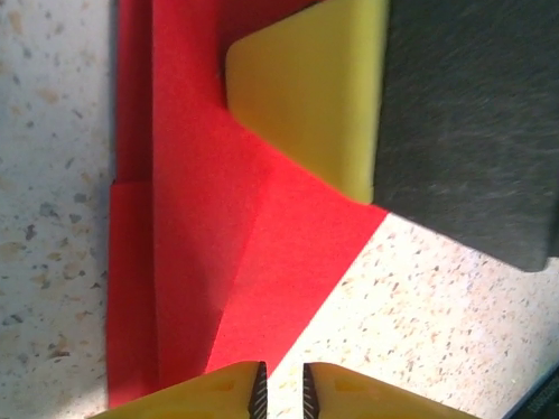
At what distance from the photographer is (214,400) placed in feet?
0.233

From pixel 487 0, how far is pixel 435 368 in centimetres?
17.4

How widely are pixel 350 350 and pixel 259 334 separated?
0.045m

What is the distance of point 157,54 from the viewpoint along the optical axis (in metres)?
0.083

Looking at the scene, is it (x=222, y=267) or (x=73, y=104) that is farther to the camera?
(x=222, y=267)

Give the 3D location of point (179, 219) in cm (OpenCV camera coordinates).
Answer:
(-2.2, 0.2, 9.5)

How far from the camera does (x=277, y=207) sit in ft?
0.375

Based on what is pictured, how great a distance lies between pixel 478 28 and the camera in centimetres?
6.3

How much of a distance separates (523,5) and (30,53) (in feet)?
0.250

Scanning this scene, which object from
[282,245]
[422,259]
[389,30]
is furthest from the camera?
[422,259]

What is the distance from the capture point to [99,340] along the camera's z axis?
9.2 centimetres

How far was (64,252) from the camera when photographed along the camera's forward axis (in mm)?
83

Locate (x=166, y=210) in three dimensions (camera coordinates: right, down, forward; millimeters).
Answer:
(-24, 0, 93)

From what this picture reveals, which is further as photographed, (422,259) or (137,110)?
(422,259)

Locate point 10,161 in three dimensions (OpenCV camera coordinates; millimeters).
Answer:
(-46, -8, 74)

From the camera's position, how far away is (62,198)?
8.1cm

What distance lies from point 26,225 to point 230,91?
4.7 centimetres

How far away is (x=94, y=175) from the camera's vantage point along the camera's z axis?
0.084m

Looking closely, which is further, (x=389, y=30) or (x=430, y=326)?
(x=430, y=326)

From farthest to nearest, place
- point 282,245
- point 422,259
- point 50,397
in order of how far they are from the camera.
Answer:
1. point 422,259
2. point 282,245
3. point 50,397

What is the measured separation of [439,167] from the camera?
7.2 cm

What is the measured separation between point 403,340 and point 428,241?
0.135 feet
